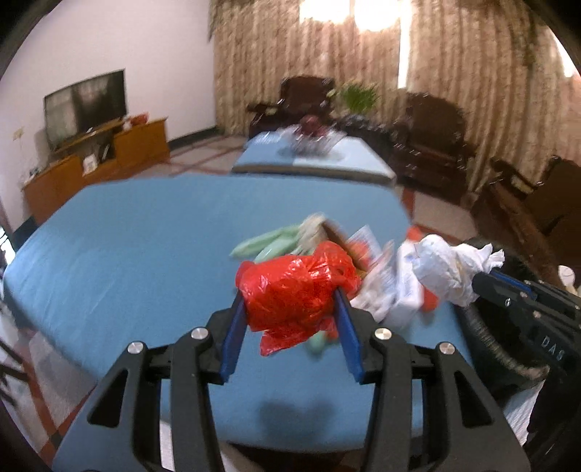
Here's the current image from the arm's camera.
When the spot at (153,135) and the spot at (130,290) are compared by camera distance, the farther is the spot at (153,135).
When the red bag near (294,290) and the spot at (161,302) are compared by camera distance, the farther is the spot at (161,302).
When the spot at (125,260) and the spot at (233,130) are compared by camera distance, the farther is the spot at (233,130).
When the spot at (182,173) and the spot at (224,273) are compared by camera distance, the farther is the spot at (182,173).
